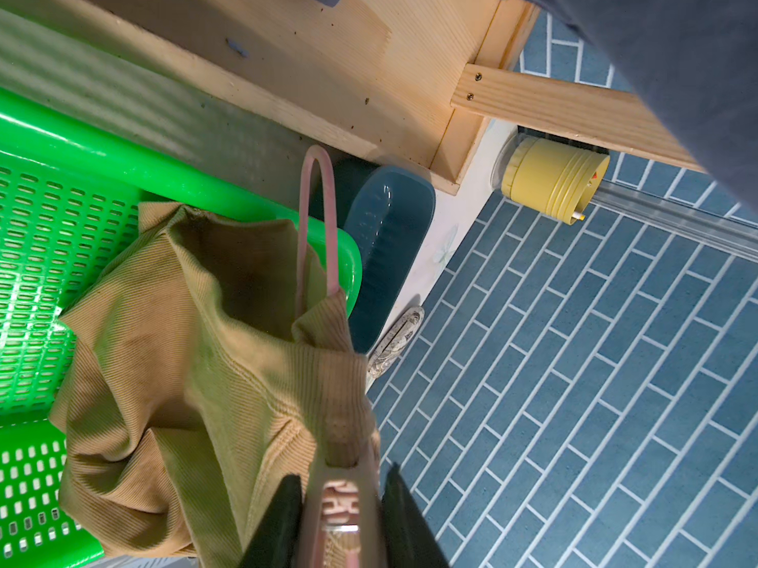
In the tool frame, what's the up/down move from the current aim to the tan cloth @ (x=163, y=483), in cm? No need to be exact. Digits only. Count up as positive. -14
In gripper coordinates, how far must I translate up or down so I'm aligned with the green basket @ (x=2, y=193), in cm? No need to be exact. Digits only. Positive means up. 4
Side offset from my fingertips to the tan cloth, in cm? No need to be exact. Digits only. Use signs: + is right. -13
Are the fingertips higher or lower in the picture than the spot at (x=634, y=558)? higher
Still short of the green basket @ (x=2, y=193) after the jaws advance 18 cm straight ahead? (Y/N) N
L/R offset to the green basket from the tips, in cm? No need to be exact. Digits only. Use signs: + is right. -19
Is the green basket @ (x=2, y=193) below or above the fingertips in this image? above
